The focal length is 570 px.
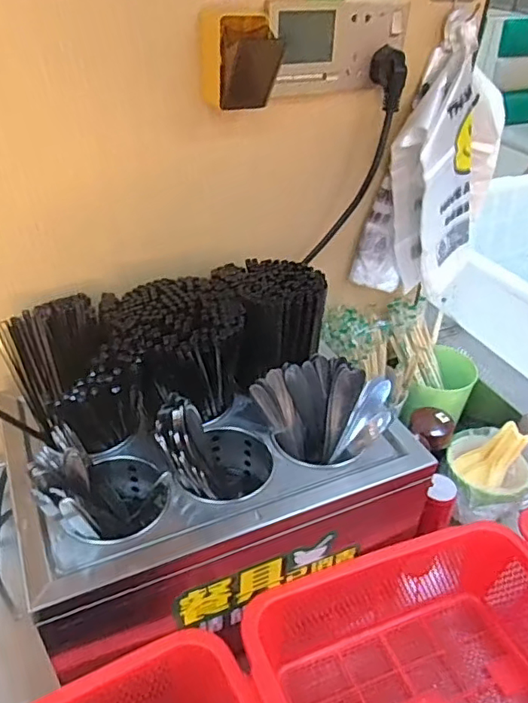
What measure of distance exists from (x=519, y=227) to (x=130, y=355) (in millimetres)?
937

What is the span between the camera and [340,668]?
0.59 meters

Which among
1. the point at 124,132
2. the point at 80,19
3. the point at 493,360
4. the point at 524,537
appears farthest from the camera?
the point at 493,360

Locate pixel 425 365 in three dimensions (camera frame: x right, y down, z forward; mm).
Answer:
(240, 22, 842)

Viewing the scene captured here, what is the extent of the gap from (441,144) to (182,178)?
1.014ft

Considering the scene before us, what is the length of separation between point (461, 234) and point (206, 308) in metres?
0.43

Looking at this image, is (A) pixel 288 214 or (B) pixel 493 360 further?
(B) pixel 493 360

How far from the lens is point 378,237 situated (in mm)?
774

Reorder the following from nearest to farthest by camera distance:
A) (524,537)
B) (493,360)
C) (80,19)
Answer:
1. (80,19)
2. (524,537)
3. (493,360)

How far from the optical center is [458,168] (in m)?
0.75

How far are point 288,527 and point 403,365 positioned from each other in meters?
0.34

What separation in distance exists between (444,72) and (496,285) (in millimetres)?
295

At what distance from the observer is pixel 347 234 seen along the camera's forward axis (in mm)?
766

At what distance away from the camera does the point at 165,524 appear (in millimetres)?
518

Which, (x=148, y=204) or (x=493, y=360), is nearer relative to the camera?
(x=148, y=204)

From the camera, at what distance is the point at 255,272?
636 millimetres

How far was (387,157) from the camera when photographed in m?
0.71

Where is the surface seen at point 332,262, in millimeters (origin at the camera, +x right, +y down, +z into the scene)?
(95, -123, 790)

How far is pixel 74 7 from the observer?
0.50 metres

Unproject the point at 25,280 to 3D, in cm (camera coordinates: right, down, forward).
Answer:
(-26.0, -7.7, 62.0)

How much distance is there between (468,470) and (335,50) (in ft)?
1.82

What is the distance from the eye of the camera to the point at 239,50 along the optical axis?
524 mm
